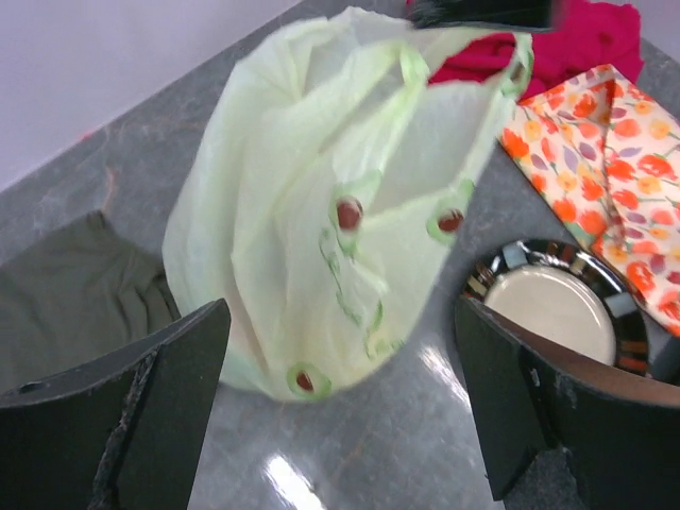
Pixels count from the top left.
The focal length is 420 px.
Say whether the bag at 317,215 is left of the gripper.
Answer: yes
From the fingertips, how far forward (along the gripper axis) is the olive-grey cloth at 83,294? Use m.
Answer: 0.174 m
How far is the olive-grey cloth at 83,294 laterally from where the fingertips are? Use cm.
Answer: left: 28.5 cm
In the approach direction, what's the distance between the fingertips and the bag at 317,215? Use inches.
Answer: 5.4 in
